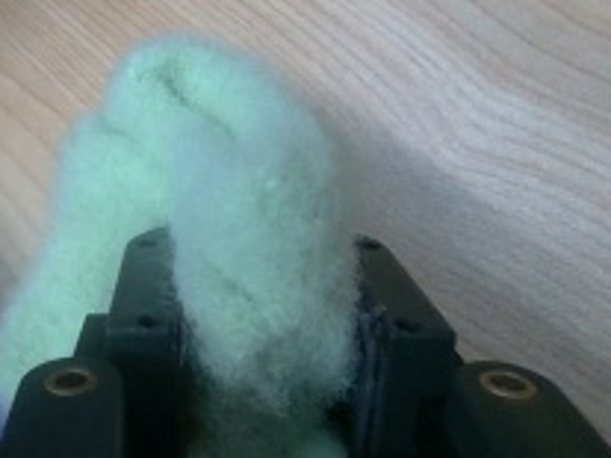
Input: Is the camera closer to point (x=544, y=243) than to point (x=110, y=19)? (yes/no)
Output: Yes
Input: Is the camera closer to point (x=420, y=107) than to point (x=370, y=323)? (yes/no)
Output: No
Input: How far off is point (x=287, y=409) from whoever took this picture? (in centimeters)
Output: It's roughly 8.0 cm from the lens.
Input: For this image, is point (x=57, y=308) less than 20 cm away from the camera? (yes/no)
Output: Yes
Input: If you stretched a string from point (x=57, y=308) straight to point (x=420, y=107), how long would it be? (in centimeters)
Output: About 8.6 cm, straight-line.
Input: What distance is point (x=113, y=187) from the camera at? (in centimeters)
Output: Around 8.7 cm.
